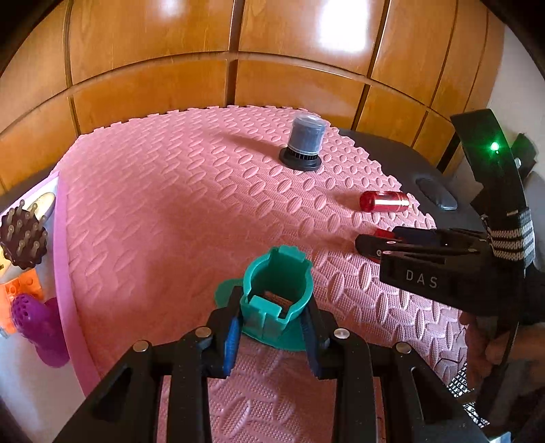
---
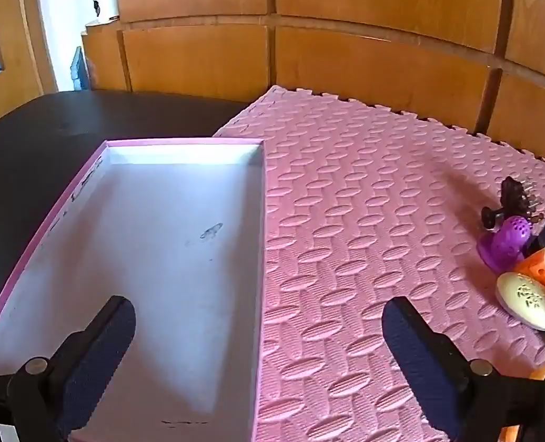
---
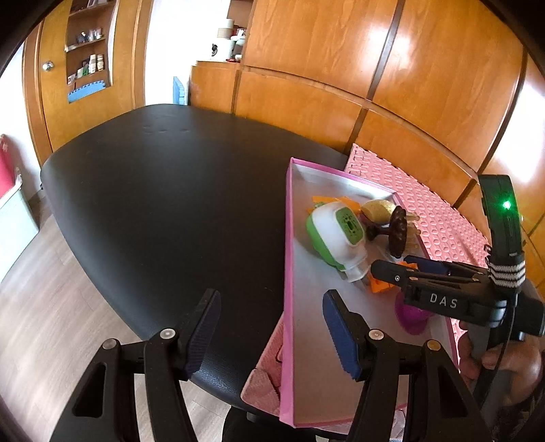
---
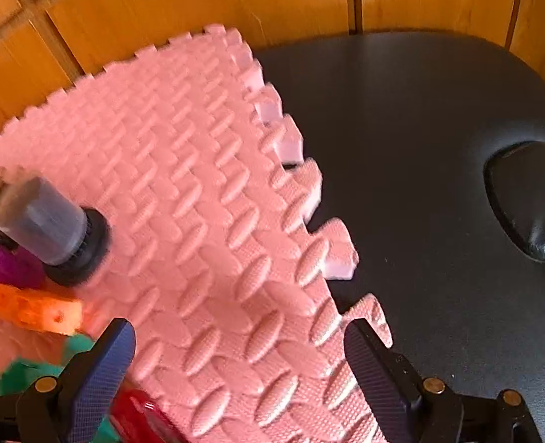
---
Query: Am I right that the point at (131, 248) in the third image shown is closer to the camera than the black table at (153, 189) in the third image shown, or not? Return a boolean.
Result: True
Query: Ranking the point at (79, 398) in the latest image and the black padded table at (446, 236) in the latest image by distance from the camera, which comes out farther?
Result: The black padded table at (446, 236) in the latest image.
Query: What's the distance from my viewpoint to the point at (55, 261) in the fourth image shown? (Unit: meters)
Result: 0.151 meters.
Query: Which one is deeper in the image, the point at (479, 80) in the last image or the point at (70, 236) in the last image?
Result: The point at (479, 80) in the last image.
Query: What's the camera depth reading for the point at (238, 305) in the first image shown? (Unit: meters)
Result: 0.094 meters.
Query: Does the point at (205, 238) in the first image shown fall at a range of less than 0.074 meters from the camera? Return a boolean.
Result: False
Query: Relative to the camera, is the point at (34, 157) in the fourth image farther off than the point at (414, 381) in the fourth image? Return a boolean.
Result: True
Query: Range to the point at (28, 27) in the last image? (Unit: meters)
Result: 0.228 meters.
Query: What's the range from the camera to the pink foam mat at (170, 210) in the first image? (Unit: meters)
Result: 0.178 meters.
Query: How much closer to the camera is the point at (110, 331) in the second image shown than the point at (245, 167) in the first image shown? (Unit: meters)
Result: 0.150 meters.
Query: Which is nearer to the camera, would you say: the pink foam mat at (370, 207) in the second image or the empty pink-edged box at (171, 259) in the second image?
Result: The empty pink-edged box.
